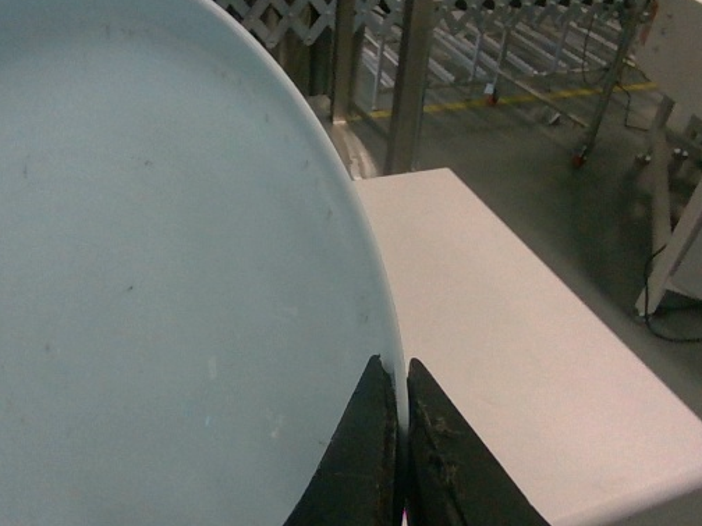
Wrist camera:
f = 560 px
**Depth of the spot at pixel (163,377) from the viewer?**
125 millimeters from the camera.

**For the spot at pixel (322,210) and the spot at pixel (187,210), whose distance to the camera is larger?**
The spot at pixel (187,210) is the farther one.

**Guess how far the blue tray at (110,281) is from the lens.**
About 128 millimeters from the camera.

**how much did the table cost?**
Can't tell from the photo.

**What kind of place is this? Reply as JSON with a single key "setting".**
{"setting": "indoor industrial or warehouse-like space"}

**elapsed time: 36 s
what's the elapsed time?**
The elapsed time is 36 s.

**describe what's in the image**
Dark gripper fingers hold the rim of a large pale blue round object, with a white tabletop, metal frames and a grey floor behind it.

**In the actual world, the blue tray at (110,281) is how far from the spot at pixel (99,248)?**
roughly 8 millimeters

